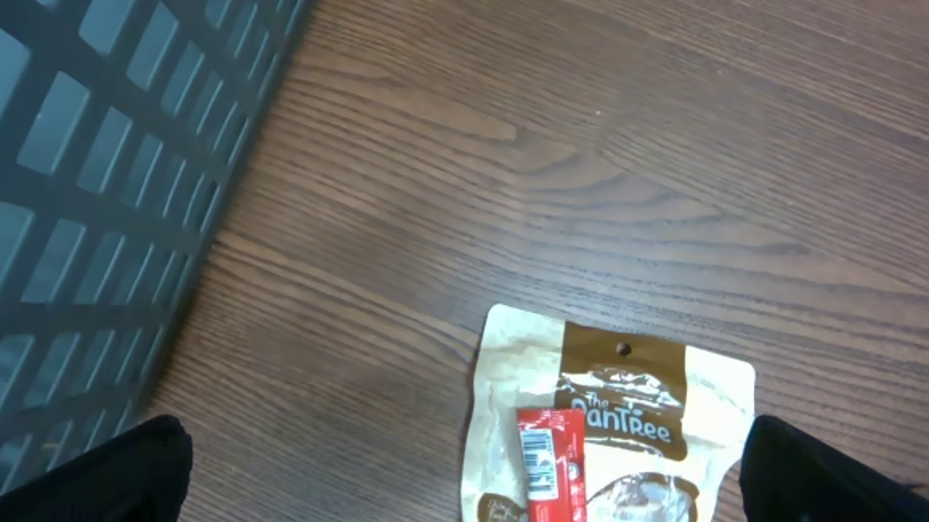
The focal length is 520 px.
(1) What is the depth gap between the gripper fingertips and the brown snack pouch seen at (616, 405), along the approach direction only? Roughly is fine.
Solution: 0.14 m
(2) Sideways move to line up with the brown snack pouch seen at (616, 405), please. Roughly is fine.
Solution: right 0.08 m
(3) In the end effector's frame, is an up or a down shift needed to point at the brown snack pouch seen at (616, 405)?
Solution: down
